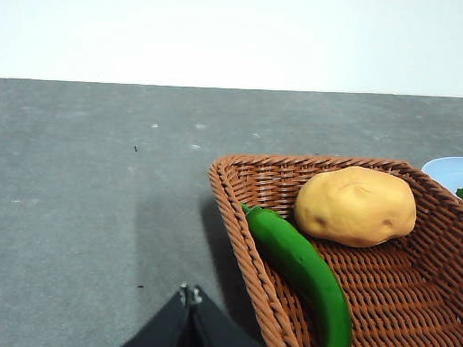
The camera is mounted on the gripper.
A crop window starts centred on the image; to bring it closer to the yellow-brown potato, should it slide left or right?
Right.
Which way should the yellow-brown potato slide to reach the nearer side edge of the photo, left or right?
Right.
